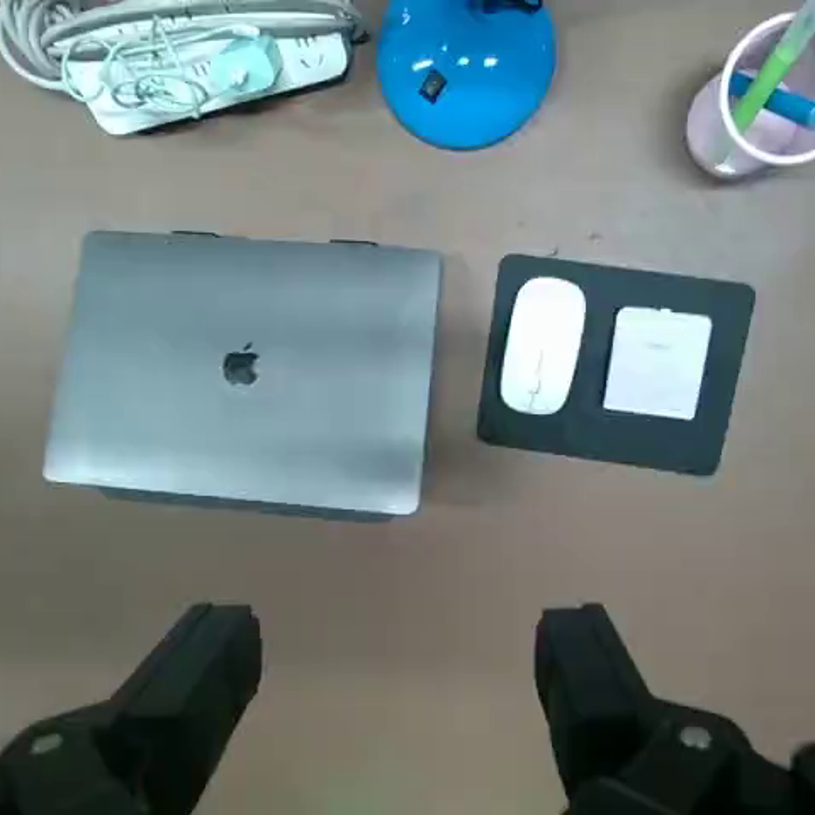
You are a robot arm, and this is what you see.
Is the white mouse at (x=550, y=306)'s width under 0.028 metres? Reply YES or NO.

NO

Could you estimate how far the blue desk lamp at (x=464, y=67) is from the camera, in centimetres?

The blue desk lamp at (x=464, y=67) sits 50.9 centimetres from the camera.

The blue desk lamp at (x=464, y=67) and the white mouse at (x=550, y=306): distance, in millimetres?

The straight-line distance between the blue desk lamp at (x=464, y=67) and the white mouse at (x=550, y=306) is 198 millimetres.

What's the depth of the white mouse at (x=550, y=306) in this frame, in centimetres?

From the viewpoint of this photo, the white mouse at (x=550, y=306) is 52.2 centimetres away.

